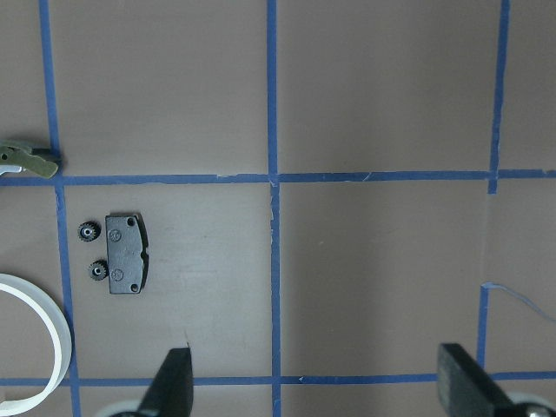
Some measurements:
Q1. From this vantage point, how far off is the spot at pixel (294, 116)? Reply in plain English.
A1. As far as I can tell, the spot at pixel (294, 116) is 43.6 cm from the camera.

Q2. Estimate the distance between the camera and the spot at pixel (207, 360). Reply in plain English.
A2. Looking through the camera, the spot at pixel (207, 360) is about 47.5 cm away.

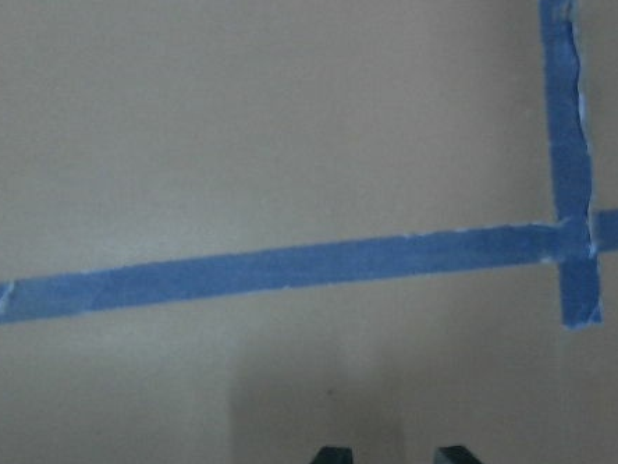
Q3. From this vantage point, how far off is the spot at pixel (142, 73)? Reply in plain English.
A3. As far as I can tell, the spot at pixel (142, 73) is 15.3 cm from the camera.

Q4. Estimate the distance between the camera and the spot at pixel (9, 39). Reply in plain English.
A4. Looking through the camera, the spot at pixel (9, 39) is about 15.4 cm away.

